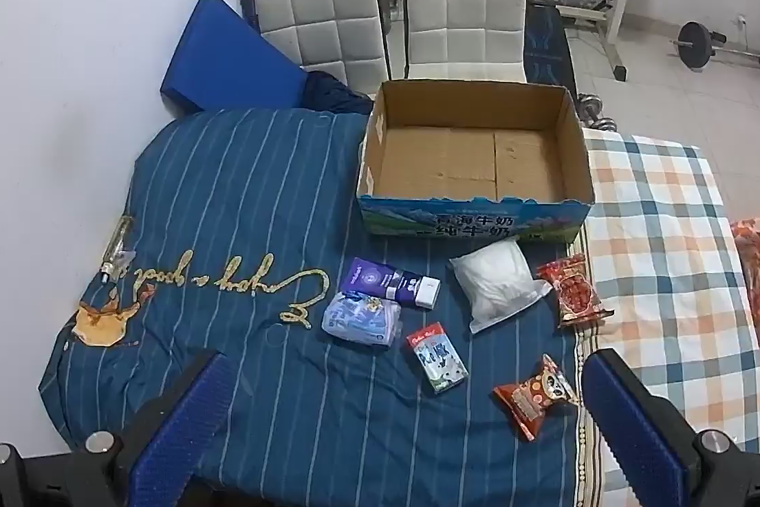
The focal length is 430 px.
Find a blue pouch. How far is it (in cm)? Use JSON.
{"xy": [361, 321], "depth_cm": 57.6}
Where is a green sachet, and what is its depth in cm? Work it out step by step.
Position in the image: (437, 357)
Opposite edges: (421, 329), (453, 386)
Size in pixels = sqrt((453 - 421)^2 + (386 - 329)^2) = 65 px
Actual size: about 9.0 cm
Depth = focal length * actual size / size in pixels = 430 * 9.0 / 65 = 59.5 cm
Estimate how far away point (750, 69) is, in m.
2.11
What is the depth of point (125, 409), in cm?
51.4
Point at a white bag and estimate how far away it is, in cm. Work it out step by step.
Position in the image: (497, 283)
Opposite edges: (483, 247), (514, 315)
Size in pixels = sqrt((514 - 483)^2 + (315 - 247)^2) = 75 px
Actual size: about 10.7 cm
Depth = focal length * actual size / size in pixels = 430 * 10.7 / 75 = 61.3 cm
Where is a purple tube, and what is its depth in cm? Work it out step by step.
Position in the image: (394, 285)
Opposite edges: (345, 273), (436, 298)
Size in pixels = sqrt((436 - 345)^2 + (298 - 273)^2) = 94 px
Actual size: about 14.6 cm
Depth = focal length * actual size / size in pixels = 430 * 14.6 / 94 = 66.8 cm
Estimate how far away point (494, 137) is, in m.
0.78
